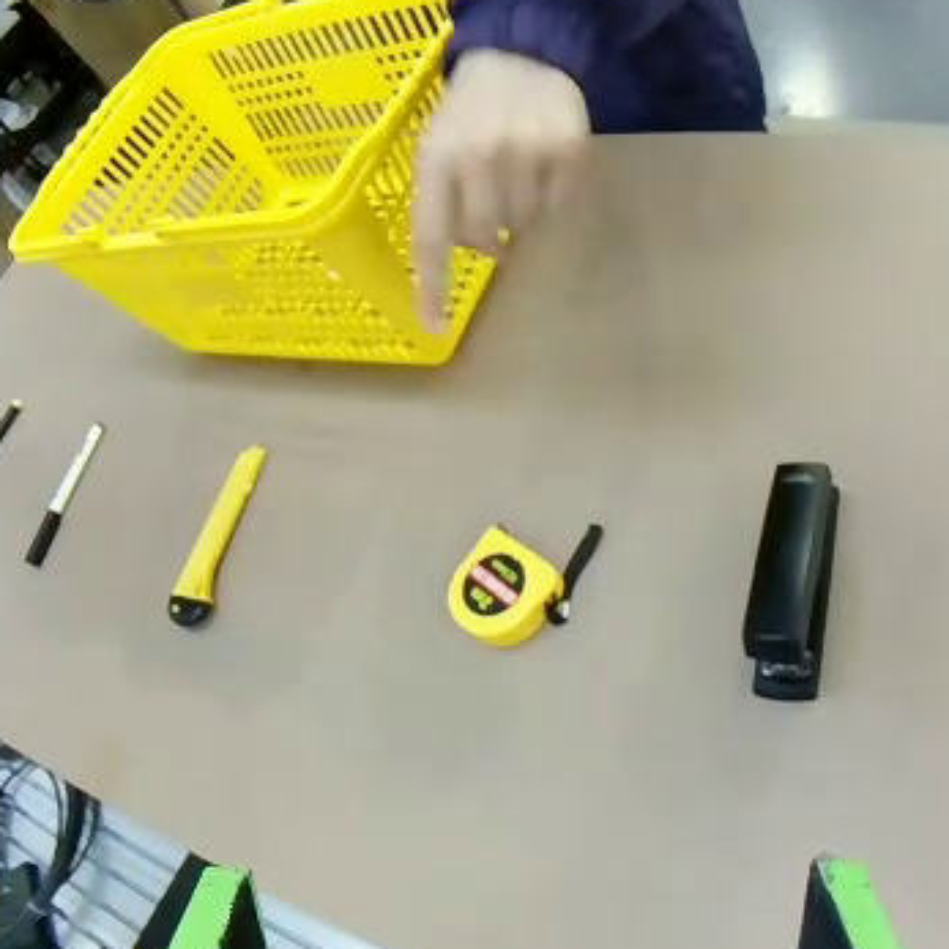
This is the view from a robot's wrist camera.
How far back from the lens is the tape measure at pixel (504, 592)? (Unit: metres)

0.485 m.

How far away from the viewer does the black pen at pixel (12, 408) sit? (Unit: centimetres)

Maybe 88.6 cm.

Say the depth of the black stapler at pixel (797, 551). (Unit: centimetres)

40.0 cm or so.

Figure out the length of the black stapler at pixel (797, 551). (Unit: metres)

I'd guess 0.102 m.

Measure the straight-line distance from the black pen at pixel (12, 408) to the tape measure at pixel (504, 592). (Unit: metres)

Around 0.648 m.

